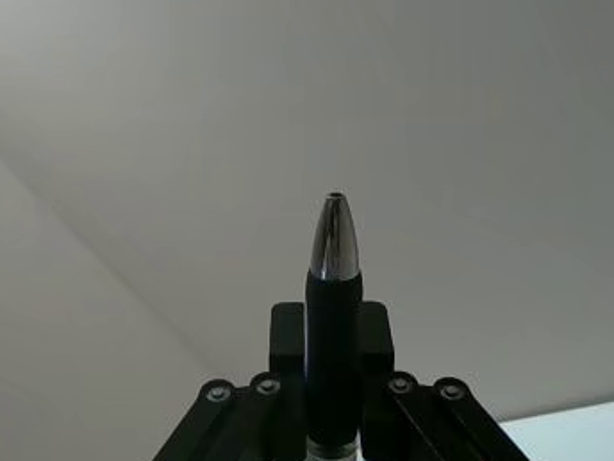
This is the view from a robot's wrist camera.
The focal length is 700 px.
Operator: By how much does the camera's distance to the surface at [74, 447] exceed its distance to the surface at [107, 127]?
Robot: 12 cm.
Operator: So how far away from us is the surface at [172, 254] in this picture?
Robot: 79 cm.
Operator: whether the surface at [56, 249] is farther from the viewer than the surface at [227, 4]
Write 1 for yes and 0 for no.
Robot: 1
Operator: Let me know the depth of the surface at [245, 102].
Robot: 53 cm.
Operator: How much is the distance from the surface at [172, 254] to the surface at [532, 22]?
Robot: 53 cm.
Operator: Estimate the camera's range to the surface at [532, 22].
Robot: 35 cm.
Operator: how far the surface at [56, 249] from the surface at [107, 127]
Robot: 25 cm.
